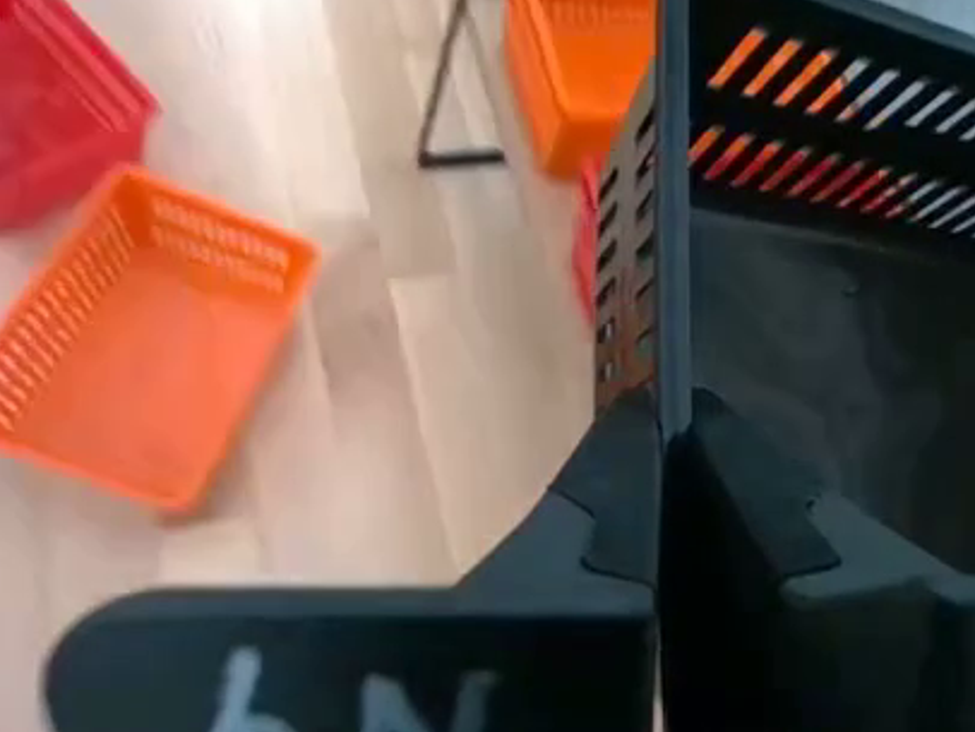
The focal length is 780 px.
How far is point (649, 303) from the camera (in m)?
0.116
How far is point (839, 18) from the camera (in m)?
0.148
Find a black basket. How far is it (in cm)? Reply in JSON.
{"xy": [968, 258], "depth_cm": 22.0}
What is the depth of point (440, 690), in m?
0.035
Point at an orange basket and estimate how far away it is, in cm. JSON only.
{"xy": [109, 385], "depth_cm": 41.3}
